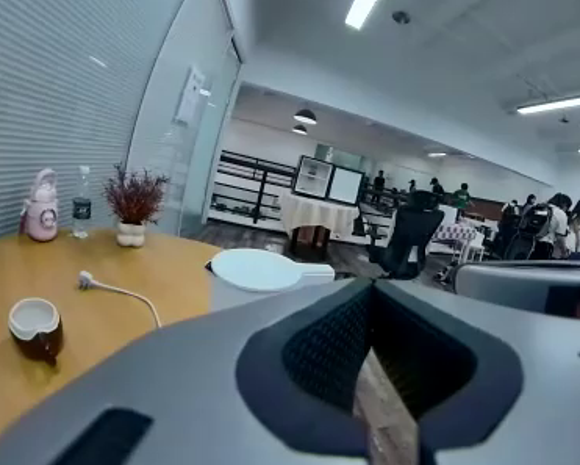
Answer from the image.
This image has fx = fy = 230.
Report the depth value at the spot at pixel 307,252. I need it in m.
3.14 meters.
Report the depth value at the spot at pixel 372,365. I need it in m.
1.47 meters.
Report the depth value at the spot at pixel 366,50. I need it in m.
2.89 meters.
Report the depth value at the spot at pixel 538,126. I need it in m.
3.06 meters.
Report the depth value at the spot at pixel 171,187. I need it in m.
2.10 meters.
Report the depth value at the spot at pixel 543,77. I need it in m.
1.81 meters.
